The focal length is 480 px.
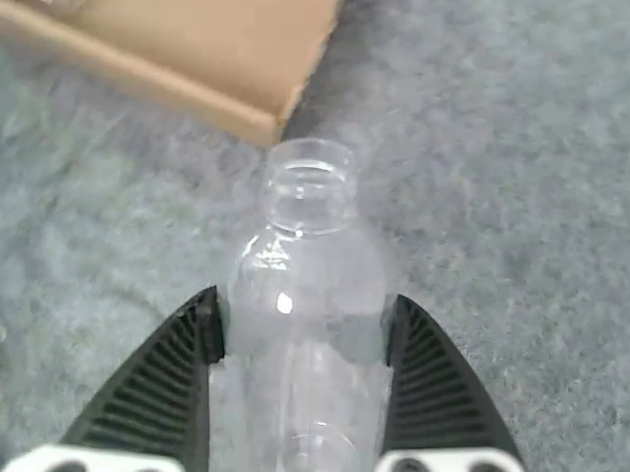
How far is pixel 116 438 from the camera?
8.3 cm

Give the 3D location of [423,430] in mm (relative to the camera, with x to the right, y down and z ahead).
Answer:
(20, 35, 88)

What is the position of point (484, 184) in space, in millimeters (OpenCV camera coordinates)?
(94, -28, 266)

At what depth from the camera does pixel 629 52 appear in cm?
28.2

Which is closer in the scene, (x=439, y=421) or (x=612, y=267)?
(x=439, y=421)

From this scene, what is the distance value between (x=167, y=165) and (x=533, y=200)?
199 mm

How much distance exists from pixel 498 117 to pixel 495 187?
4.0 cm

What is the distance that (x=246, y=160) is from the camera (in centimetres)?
25.4

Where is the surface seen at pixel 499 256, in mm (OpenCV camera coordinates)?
(101, 11, 264)

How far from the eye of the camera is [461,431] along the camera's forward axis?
0.086 metres

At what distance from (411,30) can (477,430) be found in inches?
9.34

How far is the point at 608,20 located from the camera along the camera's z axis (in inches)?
11.11

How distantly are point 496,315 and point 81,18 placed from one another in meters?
0.269

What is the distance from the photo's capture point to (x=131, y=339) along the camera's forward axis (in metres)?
0.239

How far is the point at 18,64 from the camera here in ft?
0.807

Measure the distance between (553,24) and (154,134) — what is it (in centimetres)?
23.3

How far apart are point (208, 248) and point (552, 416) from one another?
0.665 ft

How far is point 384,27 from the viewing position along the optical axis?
0.876 ft

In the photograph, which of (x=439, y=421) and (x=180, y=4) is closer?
(x=439, y=421)

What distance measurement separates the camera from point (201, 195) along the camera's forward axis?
251mm
